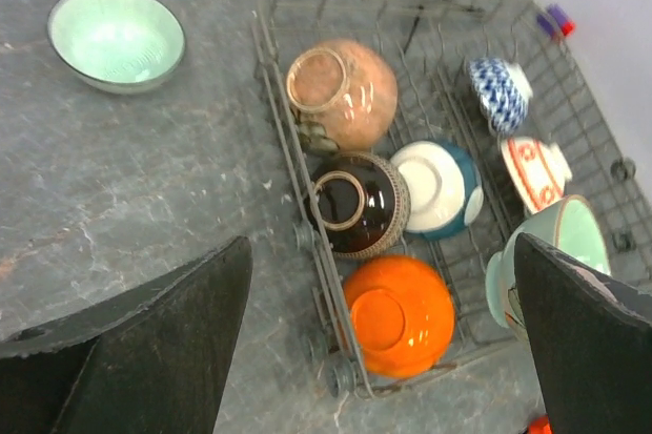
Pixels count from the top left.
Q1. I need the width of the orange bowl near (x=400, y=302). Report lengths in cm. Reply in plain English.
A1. 9.5 cm wide.

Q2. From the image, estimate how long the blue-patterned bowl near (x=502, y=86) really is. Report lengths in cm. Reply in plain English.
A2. It measures roughly 9.8 cm.

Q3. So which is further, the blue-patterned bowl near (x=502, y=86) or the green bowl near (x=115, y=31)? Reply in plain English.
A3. That's the blue-patterned bowl.

